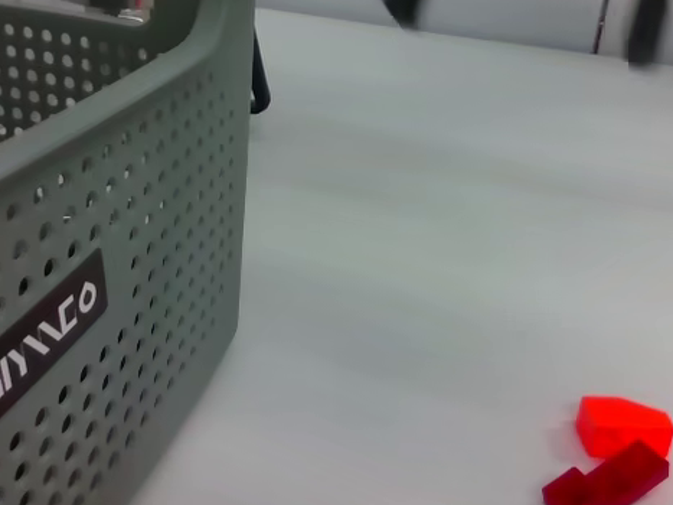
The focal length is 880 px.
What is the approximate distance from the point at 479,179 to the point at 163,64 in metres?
0.349

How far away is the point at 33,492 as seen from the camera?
237 mm

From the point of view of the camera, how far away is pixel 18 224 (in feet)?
0.672

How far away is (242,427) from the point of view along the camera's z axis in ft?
1.146

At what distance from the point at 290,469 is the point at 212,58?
154 mm

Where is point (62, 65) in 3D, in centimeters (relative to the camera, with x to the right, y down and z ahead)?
(-12.6, -8.6, 39.8)

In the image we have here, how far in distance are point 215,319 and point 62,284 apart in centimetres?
12.6

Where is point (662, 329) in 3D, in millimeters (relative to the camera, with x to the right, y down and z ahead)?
(155, 37, 431)

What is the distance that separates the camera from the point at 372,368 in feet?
1.273

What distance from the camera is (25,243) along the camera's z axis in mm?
209

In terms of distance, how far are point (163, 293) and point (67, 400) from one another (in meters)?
0.057

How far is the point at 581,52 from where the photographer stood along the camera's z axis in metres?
0.849

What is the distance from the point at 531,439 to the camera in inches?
14.04

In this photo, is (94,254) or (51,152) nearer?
(51,152)

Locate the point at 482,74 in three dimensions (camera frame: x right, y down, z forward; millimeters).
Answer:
(124, -153, 757)

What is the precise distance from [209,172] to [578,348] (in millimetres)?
201

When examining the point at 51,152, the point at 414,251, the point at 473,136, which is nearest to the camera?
the point at 51,152

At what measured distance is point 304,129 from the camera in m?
0.629

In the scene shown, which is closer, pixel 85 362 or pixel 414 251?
pixel 85 362

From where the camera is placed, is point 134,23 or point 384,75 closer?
point 134,23

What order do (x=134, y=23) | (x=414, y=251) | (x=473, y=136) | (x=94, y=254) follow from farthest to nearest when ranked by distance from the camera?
(x=473, y=136), (x=414, y=251), (x=134, y=23), (x=94, y=254)

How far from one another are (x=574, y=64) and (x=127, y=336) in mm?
626

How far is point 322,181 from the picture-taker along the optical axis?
1.813 ft
